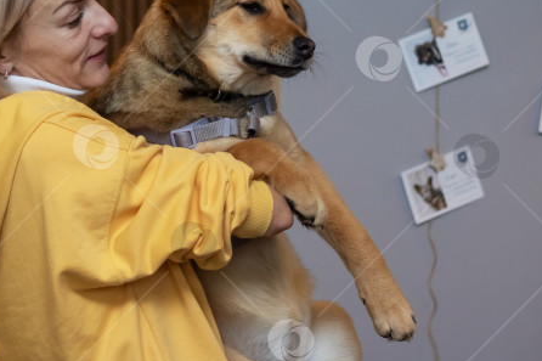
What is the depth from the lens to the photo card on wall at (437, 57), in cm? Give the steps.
Edges: (405, 67), (481, 38)
Real size across the view ≈ 22.7 cm
Apparent size = sqrt((481 - 405)^2 + (67 - 38)^2) = 81 px
Focal length ≈ 940 px
Distance = focal length * real size / apparent size = 940 * 22.7 / 81 = 263.4 cm
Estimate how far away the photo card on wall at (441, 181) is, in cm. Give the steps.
Edges: (406, 196), (477, 172)
Real size across the view ≈ 20.9 cm
Apparent size = sqrt((477 - 406)^2 + (196 - 172)^2) = 75 px
Distance = focal length * real size / apparent size = 940 * 20.9 / 75 = 261.9 cm
